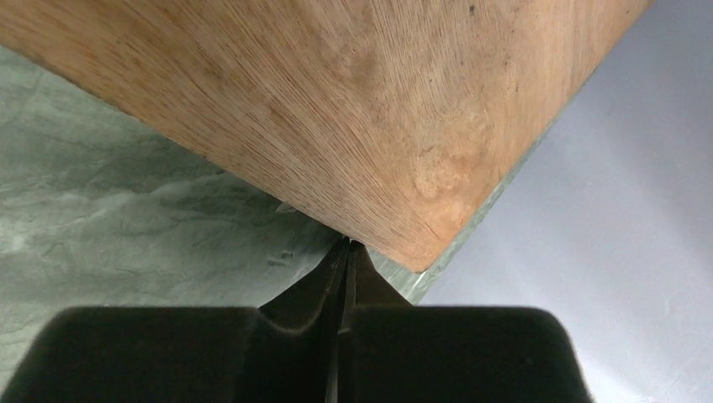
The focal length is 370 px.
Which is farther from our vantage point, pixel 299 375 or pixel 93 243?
pixel 93 243

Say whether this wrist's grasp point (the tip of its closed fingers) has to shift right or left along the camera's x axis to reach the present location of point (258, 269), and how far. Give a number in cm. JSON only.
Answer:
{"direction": "left", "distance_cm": 3.0}

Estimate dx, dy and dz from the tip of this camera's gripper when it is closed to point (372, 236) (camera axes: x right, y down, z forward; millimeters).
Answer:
(9, -4, -6)

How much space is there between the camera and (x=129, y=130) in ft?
0.229

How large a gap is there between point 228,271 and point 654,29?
0.315 metres

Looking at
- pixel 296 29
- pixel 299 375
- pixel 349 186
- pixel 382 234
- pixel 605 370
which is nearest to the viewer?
pixel 299 375

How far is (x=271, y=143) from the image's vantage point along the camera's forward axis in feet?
0.274

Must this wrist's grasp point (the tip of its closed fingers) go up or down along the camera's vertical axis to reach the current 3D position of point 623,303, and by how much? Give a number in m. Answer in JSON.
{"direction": "down", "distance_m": 0.049}

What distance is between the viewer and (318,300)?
0.083m

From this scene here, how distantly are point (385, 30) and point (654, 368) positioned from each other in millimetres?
262

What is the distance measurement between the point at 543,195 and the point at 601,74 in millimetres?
97

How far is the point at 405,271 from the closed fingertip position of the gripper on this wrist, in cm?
7.9

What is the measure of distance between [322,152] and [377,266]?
0.099 meters

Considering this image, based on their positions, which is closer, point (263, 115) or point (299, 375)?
point (299, 375)

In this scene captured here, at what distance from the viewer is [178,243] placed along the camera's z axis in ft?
0.307

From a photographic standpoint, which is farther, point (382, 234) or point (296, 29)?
point (382, 234)

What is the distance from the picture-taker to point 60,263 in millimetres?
75

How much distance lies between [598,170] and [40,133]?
0.294 m

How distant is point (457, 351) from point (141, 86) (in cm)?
6.3

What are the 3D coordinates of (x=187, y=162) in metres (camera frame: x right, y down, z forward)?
(-0.040, -0.009, 0.083)

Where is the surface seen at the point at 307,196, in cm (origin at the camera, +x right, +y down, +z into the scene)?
(-1.6, -0.1, 10.3)

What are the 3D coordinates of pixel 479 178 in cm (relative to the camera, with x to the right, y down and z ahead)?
(6.0, -1.1, 18.9)

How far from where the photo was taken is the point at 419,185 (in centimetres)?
14.7

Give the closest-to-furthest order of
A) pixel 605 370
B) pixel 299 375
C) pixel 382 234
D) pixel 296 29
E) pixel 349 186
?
pixel 299 375, pixel 296 29, pixel 349 186, pixel 382 234, pixel 605 370

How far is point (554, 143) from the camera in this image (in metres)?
0.273

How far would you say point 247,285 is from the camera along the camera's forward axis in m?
0.124

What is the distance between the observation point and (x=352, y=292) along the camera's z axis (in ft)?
0.291
